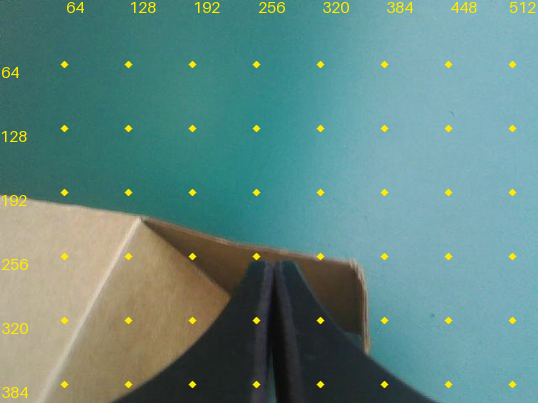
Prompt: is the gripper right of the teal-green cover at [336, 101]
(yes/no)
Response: No.

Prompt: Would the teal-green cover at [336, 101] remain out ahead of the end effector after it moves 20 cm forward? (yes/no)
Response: Yes.

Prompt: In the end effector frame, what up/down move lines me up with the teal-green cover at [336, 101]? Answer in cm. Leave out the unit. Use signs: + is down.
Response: -0.5

